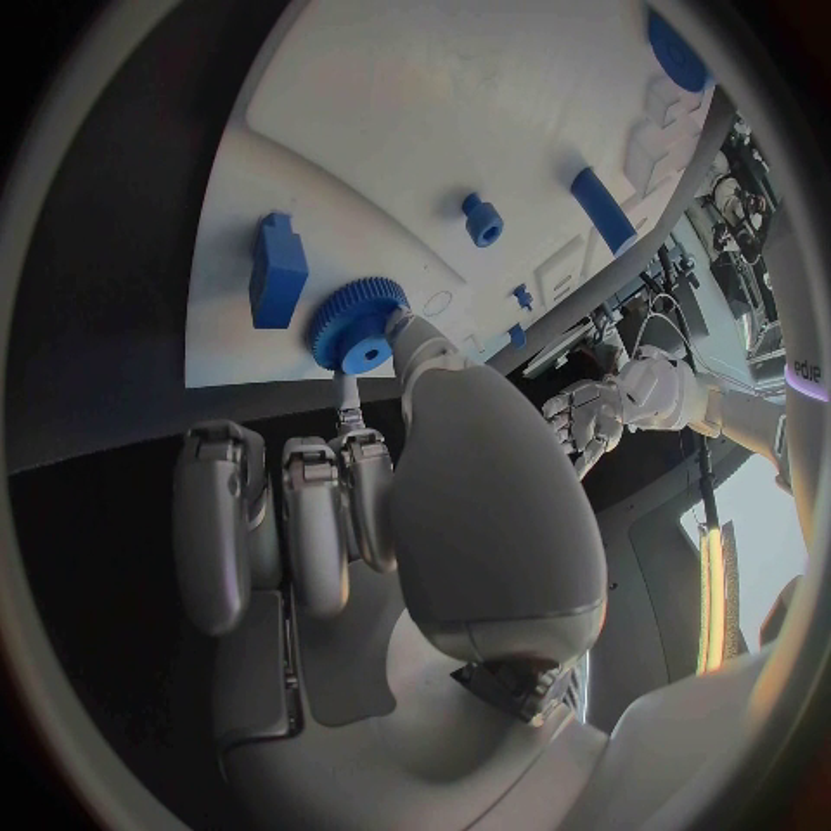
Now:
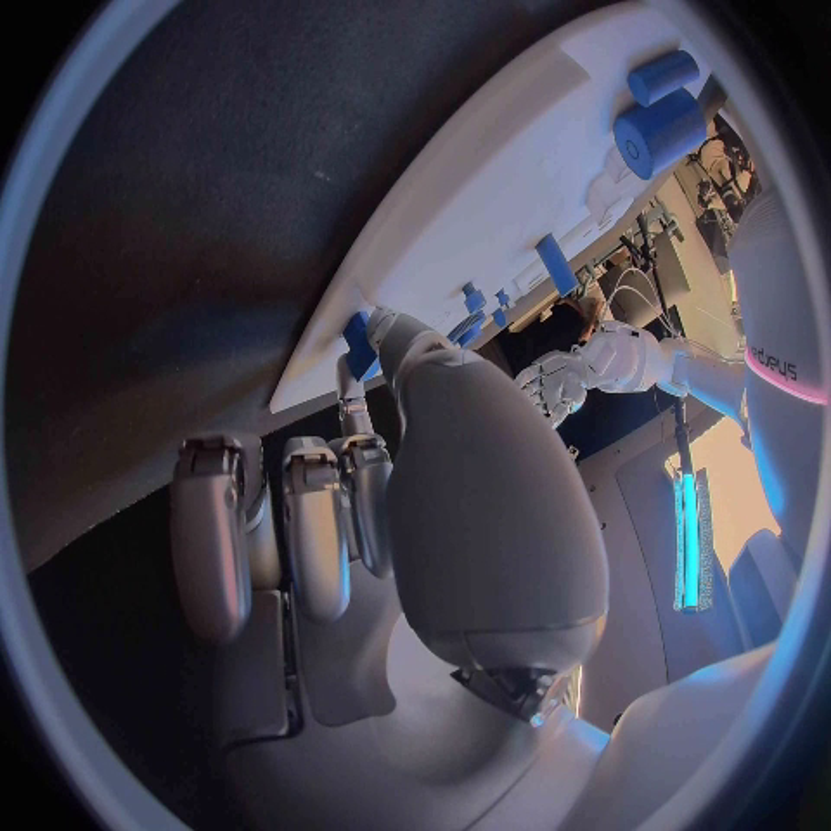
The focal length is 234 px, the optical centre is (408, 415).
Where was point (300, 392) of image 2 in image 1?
[239, 350]
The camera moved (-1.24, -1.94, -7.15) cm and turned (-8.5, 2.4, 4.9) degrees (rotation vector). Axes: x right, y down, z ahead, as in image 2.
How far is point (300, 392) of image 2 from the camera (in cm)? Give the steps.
In image 1: (239, 350)
Lens distortion: too large to triangulate
Depth ~ 16.4 cm
